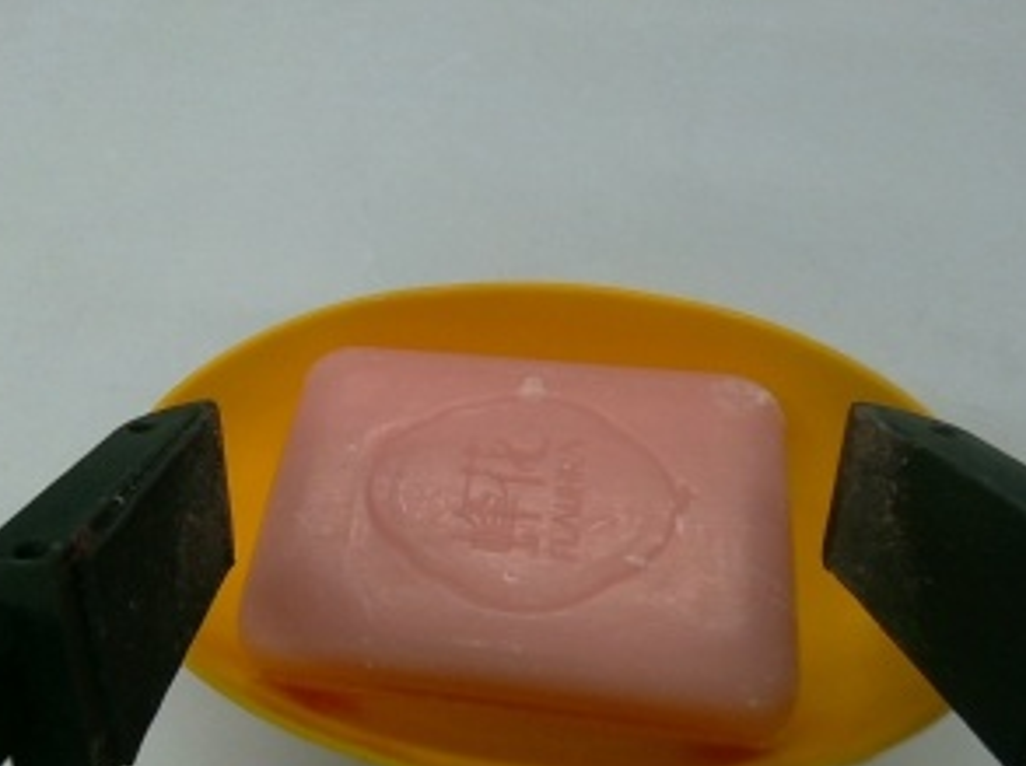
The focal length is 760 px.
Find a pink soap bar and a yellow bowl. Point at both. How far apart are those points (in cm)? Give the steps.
Pink soap bar: at (523, 547), depth ≈ 10.5 cm
Yellow bowl: at (513, 757), depth ≈ 10.4 cm
Offset across the image ≈ 2.9 cm
Depth offset = 10.5 - 10.4 = 0.1 cm
Total distance = √(offset across the image² + depth offset²) = √(2.9² + 0.1²) = 2.9 cm
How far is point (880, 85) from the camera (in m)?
0.215
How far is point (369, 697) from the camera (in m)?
0.106
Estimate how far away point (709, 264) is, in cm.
19.2
